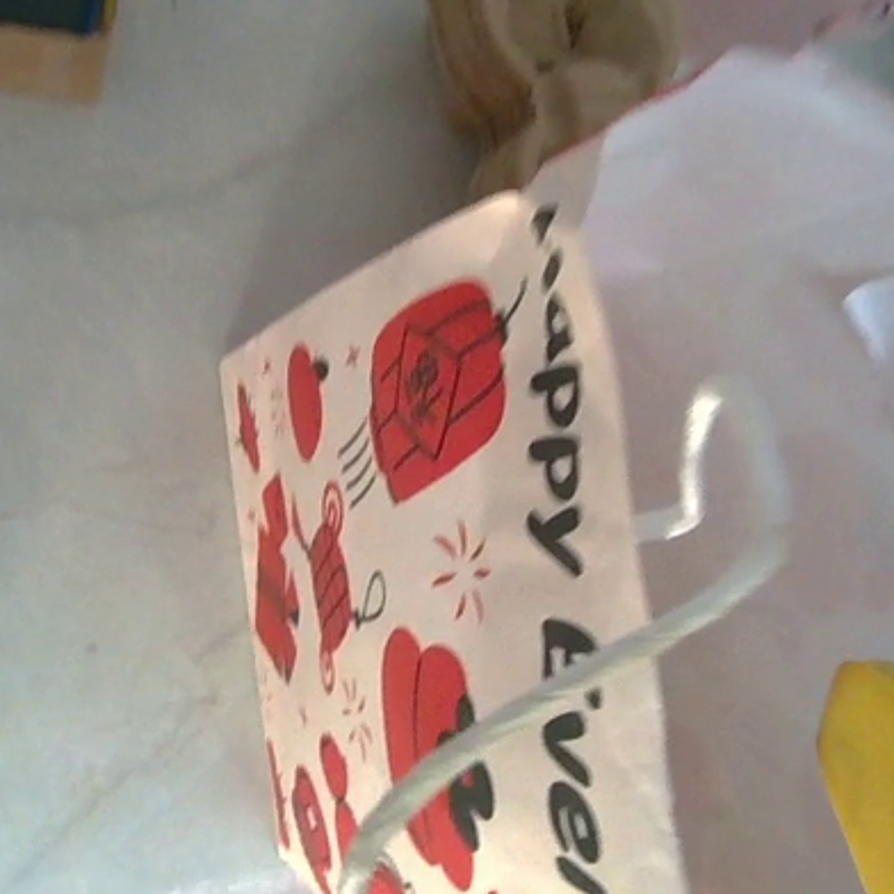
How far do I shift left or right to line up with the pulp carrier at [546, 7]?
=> 0.089 meters right
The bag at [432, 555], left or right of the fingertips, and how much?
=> 0.016 meters right
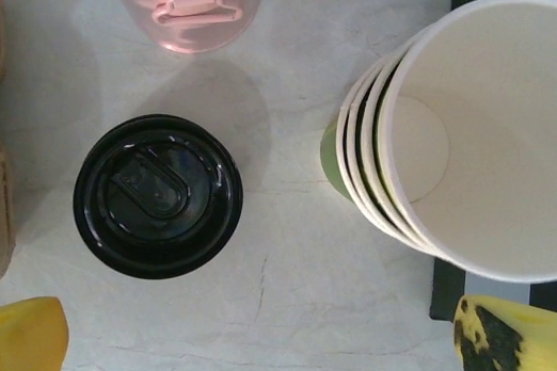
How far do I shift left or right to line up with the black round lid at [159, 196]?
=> 0.056 meters left
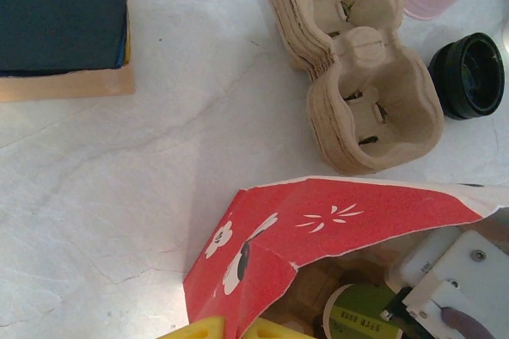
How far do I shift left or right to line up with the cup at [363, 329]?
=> 0.096 meters right
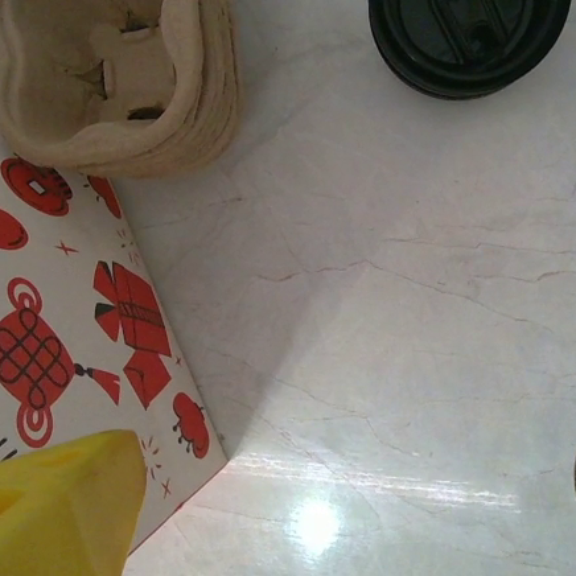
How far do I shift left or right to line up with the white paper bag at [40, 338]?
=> 0.123 meters left
